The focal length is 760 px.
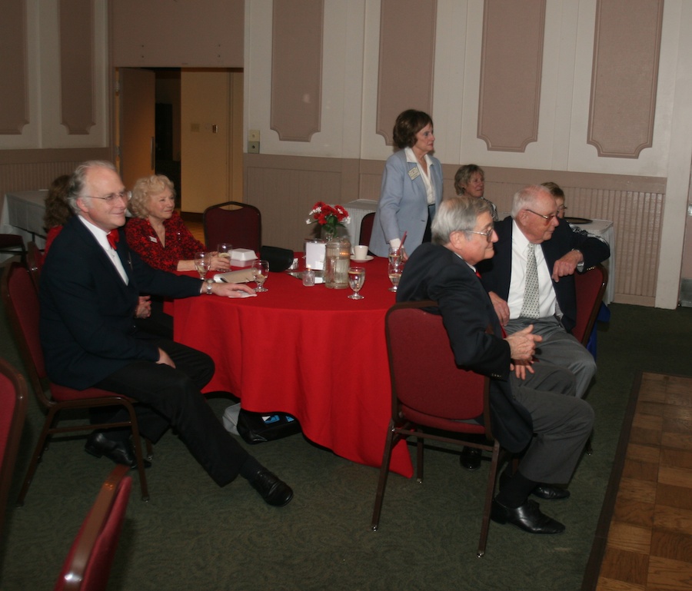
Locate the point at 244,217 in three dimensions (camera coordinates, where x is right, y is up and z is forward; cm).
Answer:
(-67, 51, 498)

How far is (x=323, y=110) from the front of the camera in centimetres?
766

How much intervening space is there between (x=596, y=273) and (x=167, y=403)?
1904 millimetres

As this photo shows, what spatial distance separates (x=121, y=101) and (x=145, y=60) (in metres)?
0.66

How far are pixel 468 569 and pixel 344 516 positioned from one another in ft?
1.77

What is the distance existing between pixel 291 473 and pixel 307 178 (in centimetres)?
507

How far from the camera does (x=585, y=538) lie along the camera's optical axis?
9.08 ft

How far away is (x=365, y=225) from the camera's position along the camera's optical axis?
4945mm

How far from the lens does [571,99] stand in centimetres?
662

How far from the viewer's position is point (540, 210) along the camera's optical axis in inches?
125

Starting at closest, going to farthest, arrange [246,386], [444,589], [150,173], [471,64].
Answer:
1. [444,589]
2. [246,386]
3. [471,64]
4. [150,173]

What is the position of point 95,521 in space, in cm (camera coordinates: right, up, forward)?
(-33, -30, 100)

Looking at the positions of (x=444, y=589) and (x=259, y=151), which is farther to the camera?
(x=259, y=151)

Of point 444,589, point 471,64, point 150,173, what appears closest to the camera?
point 444,589

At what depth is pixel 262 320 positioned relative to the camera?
301cm

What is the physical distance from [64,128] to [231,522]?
6.68 m

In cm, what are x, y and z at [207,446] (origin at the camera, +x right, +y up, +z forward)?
(-52, -57, 284)

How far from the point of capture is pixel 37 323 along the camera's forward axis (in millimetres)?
2895

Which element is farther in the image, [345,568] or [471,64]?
[471,64]

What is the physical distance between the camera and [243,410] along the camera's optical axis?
3.54 m

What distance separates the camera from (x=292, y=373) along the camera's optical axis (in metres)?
3.07

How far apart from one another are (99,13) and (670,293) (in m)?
6.70

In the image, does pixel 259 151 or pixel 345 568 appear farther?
pixel 259 151
